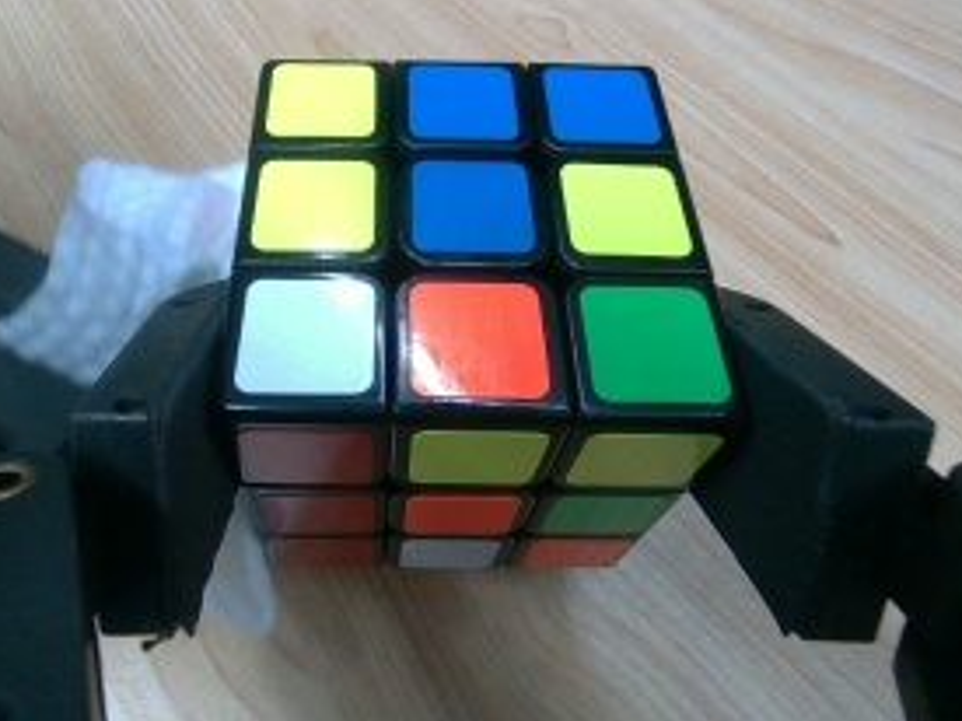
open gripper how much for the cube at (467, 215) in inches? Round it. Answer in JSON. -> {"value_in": 2}
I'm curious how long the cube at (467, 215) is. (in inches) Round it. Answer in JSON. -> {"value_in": 3}
